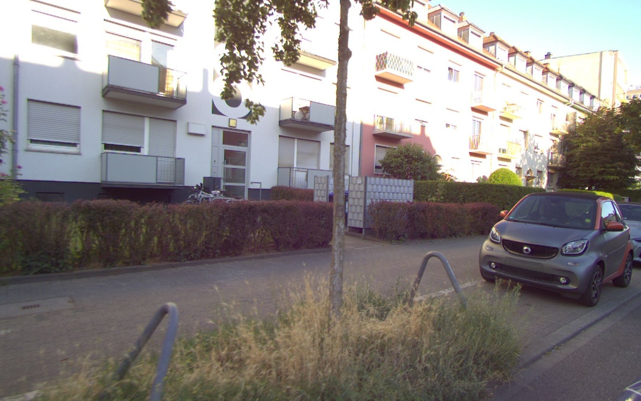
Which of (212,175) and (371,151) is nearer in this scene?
(212,175)

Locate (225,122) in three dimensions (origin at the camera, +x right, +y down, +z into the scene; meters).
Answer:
(-3.63, -2.87, 14.78)

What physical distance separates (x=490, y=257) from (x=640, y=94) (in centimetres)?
1213

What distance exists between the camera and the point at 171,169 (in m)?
13.8

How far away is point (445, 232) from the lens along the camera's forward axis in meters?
11.5

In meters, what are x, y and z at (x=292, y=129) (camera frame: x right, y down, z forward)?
(-1.20, -2.97, 16.72)

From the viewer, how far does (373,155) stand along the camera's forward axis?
19864mm

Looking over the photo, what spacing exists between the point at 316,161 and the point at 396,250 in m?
9.57

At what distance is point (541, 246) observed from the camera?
18.4ft

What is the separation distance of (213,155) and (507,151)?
935 inches

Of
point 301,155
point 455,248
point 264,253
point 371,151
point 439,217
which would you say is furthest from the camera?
point 371,151

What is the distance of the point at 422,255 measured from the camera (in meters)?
8.31

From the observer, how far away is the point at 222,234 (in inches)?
274

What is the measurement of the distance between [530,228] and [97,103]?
12.5 meters

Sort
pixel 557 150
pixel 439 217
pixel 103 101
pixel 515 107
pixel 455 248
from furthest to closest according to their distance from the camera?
1. pixel 557 150
2. pixel 515 107
3. pixel 103 101
4. pixel 439 217
5. pixel 455 248

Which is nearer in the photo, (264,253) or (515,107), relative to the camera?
(264,253)

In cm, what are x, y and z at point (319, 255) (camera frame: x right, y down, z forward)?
(-2, 109, 783)

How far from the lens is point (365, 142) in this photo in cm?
1942

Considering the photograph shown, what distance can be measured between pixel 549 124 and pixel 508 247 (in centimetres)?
3331

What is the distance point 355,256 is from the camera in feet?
26.3

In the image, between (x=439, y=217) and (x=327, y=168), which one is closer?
(x=439, y=217)

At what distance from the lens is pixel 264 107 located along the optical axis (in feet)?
12.8

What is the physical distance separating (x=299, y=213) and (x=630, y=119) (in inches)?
512
